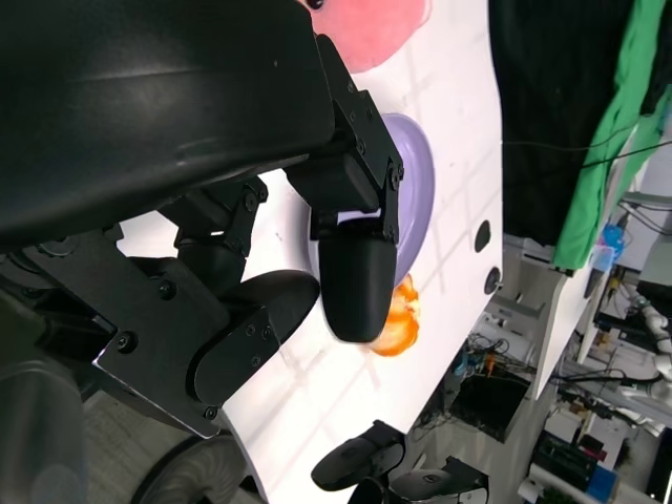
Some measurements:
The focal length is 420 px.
pixel (258, 226) depth estimate ... 0.323 m
nearer the camera, pixel (351, 264) or the doll @ (372, 26) ... pixel (351, 264)
pixel (167, 348) camera distance ... 0.085 m
closest between pixel (330, 356) and pixel (114, 386) ... pixel (114, 386)
proximity winner pixel (590, 381) vs pixel (416, 206) ... pixel (416, 206)
distance the doll @ (372, 26) to pixel (330, 356) ... 0.327 m
